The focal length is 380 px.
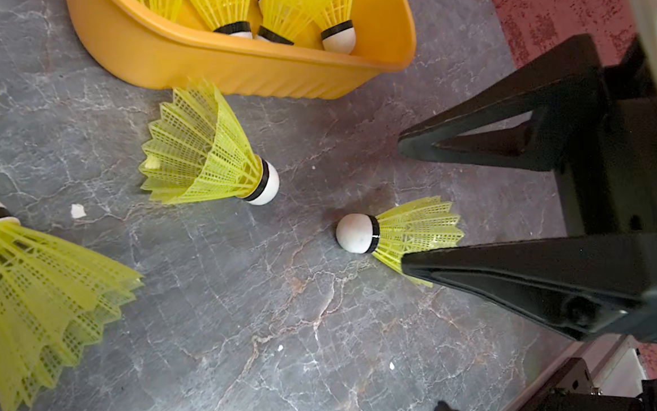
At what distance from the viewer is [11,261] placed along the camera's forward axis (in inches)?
4.55

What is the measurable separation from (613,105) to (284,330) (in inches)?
7.21

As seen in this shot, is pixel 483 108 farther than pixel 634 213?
Yes

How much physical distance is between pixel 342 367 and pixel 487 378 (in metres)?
0.177

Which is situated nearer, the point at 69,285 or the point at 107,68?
the point at 69,285

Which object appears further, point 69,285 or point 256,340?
point 256,340

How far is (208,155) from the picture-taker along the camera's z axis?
0.173m

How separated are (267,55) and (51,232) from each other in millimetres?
135

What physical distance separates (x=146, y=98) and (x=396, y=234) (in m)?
0.187

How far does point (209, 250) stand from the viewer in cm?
21.3

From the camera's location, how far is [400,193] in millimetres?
360

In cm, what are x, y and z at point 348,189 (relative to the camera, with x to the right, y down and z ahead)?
(1.3, -1.2, 31.4)

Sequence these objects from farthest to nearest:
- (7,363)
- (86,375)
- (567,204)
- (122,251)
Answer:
(567,204) → (122,251) → (86,375) → (7,363)

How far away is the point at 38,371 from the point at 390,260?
23.3 cm

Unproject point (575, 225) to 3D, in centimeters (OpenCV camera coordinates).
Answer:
(10.8, 0.9, 20.1)

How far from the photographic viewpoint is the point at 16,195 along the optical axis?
151 mm

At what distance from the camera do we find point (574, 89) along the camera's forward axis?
0.593ft

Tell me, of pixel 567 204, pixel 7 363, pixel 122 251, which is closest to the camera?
pixel 7 363

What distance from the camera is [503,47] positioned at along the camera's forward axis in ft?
2.120

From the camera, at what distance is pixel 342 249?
11.48 inches

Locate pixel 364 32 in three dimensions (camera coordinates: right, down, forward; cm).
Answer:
(2.6, -13.4, 33.3)

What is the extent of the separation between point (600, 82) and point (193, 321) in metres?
0.206

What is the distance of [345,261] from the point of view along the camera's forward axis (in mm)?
290
